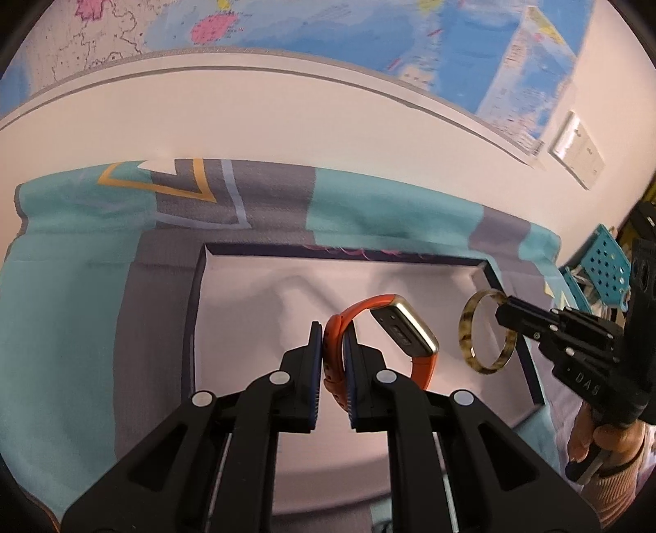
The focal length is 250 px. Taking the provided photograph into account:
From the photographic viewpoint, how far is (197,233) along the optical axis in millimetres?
210

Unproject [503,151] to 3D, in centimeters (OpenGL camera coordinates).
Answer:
(23.3, 15.2, -25.5)

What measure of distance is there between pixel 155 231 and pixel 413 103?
0.917ft

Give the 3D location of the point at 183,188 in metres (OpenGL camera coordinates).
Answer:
(-0.148, 0.077, -0.215)

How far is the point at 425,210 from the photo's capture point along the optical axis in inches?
11.65

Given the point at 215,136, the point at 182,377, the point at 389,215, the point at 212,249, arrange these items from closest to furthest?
the point at 182,377, the point at 212,249, the point at 215,136, the point at 389,215

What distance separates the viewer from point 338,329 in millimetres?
112

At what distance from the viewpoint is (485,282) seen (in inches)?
10.24

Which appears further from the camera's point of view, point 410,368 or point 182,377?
point 410,368

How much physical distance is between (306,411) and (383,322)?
0.254 ft

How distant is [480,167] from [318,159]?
0.705ft

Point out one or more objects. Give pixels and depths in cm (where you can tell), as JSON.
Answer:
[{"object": "shallow dark-blue box", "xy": [197, 287], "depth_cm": 15.7}, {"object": "orange watch", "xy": [386, 328], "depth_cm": 13.8}, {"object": "bangle", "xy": [470, 328]}, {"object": "blue perforated chair", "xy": [607, 271]}]

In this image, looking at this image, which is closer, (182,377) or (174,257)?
(182,377)

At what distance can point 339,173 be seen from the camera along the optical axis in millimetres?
253

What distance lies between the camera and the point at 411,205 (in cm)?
28.7

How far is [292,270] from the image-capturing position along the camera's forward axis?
20.7 cm

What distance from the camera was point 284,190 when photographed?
0.242m

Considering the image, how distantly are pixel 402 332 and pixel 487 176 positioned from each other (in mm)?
290
